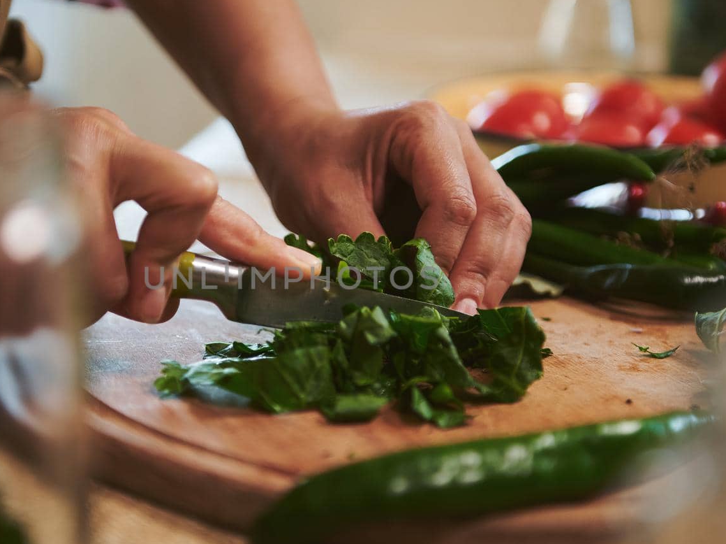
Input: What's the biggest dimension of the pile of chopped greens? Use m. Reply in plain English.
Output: Roughly 0.115 metres at its longest.
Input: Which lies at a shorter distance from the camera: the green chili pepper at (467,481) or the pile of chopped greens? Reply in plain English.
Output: The green chili pepper is nearer the lens.
